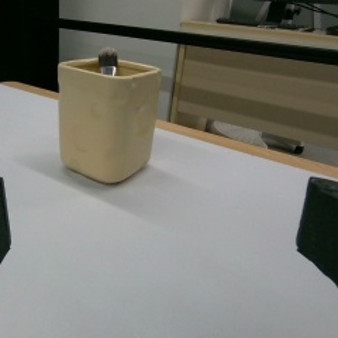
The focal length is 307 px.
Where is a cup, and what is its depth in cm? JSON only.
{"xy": [107, 120], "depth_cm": 27.0}
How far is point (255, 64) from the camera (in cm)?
128.5
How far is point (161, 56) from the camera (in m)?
1.502
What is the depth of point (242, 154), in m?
0.407
